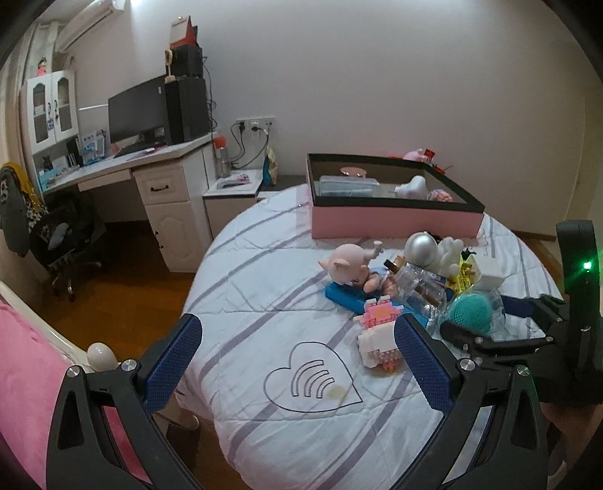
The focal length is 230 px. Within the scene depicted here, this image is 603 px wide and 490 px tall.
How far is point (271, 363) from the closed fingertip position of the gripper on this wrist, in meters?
0.065

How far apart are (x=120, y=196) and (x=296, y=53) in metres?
1.836

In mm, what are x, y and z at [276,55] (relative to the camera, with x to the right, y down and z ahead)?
(-117, -1142, 1024)

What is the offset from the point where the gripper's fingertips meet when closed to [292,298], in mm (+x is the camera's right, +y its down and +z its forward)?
(-3, 13, 88)

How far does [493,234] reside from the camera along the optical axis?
0.310 m

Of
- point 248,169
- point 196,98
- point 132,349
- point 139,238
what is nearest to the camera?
point 132,349

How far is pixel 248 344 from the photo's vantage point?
0.176m

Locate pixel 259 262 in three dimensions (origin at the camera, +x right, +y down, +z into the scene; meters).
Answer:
(-0.042, 0.017, 0.263)

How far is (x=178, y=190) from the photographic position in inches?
39.03

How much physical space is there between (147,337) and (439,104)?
222.0cm

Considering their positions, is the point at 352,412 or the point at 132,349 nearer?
the point at 352,412

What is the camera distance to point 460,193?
33.8 cm

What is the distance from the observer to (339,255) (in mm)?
208

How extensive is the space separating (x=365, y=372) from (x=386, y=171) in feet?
1.454

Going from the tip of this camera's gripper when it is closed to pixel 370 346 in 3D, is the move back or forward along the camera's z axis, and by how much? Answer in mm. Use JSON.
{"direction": "forward", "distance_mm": 24}

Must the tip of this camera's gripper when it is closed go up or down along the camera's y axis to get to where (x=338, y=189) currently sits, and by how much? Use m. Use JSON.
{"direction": "up", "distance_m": 0.114}

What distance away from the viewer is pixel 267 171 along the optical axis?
1281mm

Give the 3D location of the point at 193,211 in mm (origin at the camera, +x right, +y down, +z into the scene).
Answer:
(-510, -183, 1078)

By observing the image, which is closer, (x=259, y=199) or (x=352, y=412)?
(x=352, y=412)

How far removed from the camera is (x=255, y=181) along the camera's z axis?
127.5 cm

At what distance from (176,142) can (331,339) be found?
125.7 cm

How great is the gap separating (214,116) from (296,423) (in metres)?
1.576

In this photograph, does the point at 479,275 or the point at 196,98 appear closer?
the point at 479,275

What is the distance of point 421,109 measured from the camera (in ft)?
3.775

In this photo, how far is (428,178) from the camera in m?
0.449

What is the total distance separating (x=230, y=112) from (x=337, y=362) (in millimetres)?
1500

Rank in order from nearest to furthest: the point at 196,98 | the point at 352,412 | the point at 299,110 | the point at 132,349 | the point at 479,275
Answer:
the point at 352,412, the point at 479,275, the point at 132,349, the point at 196,98, the point at 299,110
